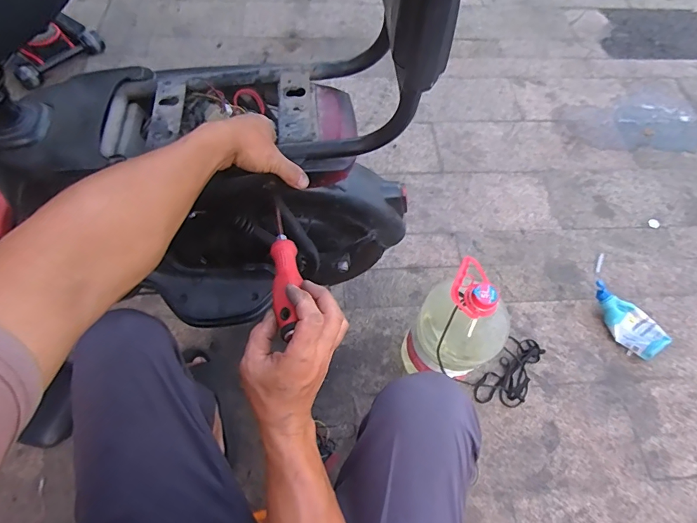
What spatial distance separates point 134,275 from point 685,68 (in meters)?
1.825

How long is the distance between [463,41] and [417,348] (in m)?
1.262

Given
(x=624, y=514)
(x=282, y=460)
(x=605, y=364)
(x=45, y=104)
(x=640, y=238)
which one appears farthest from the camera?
(x=640, y=238)

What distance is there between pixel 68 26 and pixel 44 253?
1.469 metres

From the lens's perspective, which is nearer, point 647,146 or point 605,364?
point 605,364

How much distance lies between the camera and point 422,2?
0.349 m

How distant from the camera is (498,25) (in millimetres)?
1506

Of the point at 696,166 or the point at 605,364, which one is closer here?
the point at 605,364

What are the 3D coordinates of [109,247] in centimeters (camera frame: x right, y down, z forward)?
(-16.9, -1.0, 30.0)

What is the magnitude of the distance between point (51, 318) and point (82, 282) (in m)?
0.032

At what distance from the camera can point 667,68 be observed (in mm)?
1419

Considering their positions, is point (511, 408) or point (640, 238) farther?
point (640, 238)

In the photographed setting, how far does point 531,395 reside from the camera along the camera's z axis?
0.917 m

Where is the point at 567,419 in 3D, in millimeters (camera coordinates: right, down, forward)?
(464, 334, 896)

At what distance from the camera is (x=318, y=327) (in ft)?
1.229

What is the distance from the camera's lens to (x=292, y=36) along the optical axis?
1.446 meters

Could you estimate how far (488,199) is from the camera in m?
1.157

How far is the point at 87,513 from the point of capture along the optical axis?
0.419 meters

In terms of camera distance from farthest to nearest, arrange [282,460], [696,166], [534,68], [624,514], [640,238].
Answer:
[534,68]
[696,166]
[640,238]
[624,514]
[282,460]

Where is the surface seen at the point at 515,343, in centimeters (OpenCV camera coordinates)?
(37.8, 18.6, 95.7)

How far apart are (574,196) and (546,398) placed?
1.884 ft

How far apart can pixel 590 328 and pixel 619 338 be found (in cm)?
6.1

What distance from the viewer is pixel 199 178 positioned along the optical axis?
0.385 m
